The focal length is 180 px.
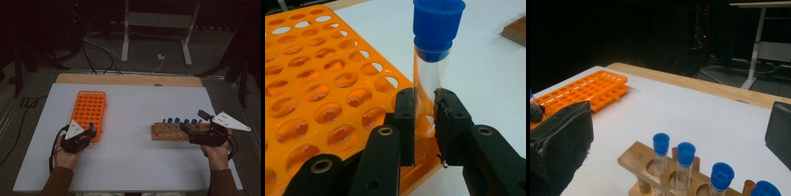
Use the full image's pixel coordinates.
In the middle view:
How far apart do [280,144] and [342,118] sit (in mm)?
36

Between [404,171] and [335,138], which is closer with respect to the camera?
[404,171]

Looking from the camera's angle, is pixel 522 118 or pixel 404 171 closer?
pixel 404 171

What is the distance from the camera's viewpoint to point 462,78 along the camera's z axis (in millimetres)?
206

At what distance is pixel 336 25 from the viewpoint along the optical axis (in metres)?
0.210

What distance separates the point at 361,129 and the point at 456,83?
0.134m

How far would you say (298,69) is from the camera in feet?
0.495

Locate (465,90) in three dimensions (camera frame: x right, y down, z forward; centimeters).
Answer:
(7.8, -0.9, 19.4)

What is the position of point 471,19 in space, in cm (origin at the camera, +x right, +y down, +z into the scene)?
(13.7, -14.1, 30.7)

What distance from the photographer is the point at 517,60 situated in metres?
0.225

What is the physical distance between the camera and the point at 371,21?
0.307 m

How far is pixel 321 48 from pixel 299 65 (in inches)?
0.97

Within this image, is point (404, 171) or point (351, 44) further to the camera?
point (351, 44)

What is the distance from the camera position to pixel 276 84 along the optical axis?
14.3 cm

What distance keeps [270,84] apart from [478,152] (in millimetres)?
151

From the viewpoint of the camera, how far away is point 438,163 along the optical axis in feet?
0.287

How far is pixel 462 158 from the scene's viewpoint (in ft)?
0.258
